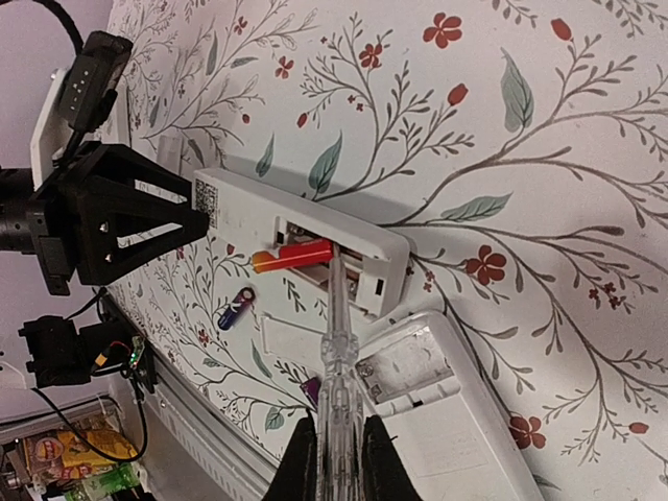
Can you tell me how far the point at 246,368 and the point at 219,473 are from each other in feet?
0.576

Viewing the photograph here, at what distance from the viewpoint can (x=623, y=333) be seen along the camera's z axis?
0.094m

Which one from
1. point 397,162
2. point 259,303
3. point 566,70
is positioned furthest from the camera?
point 259,303

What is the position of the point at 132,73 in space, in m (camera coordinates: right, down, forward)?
(-0.237, -0.203, 0.334)

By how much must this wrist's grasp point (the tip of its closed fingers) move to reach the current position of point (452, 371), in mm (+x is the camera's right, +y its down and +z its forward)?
(42, -7, 30)

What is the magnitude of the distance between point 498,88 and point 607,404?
0.126 metres

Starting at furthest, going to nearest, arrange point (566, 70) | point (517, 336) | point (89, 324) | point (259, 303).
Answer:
point (89, 324)
point (259, 303)
point (517, 336)
point (566, 70)

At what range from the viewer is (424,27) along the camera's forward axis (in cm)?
12.6

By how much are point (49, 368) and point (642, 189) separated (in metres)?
0.517

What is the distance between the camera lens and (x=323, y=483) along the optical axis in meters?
0.062

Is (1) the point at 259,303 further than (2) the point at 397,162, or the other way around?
(1) the point at 259,303

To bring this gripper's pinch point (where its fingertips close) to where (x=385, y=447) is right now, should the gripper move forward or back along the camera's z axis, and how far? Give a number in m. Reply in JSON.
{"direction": "back", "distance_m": 0.025}

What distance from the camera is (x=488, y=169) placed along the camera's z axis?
121mm

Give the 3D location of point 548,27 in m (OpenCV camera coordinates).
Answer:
(0.077, -0.080, 0.095)

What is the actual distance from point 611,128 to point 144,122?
373 millimetres

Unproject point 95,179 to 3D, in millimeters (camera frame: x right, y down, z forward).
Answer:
(-134, -39, 165)

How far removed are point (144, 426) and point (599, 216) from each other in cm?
56.3

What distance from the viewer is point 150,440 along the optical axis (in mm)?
474

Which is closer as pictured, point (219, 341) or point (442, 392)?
point (442, 392)

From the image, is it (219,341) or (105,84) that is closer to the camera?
(105,84)

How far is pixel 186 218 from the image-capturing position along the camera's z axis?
197mm

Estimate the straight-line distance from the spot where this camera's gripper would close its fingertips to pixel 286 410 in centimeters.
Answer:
14.0

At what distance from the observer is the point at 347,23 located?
14.9cm

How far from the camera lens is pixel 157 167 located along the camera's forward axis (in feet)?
0.689

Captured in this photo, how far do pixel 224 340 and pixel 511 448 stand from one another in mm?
207

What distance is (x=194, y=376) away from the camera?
0.302 m

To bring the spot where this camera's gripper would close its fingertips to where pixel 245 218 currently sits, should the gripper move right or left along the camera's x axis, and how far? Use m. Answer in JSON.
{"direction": "left", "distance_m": 0.048}
